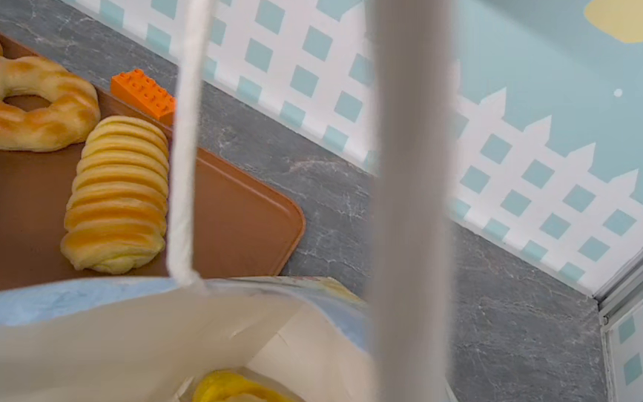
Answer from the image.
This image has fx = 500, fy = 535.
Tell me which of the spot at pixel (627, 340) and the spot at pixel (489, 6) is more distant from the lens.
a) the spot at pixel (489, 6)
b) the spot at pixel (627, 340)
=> b
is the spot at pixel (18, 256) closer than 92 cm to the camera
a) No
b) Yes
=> b
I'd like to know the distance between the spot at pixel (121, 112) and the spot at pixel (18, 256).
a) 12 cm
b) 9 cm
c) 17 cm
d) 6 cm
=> c
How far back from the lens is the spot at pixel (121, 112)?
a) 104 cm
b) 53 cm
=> b
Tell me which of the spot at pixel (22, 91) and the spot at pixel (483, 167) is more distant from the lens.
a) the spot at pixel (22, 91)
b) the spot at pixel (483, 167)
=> b
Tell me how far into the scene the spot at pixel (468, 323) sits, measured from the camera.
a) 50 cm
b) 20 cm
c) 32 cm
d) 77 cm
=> a
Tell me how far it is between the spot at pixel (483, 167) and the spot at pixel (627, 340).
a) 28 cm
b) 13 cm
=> a
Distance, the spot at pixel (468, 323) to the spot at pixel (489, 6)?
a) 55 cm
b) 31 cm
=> b
